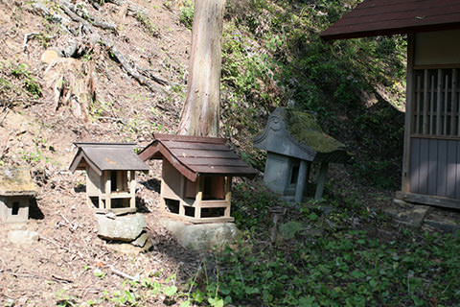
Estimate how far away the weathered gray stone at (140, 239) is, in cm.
535.2
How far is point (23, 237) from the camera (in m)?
4.738
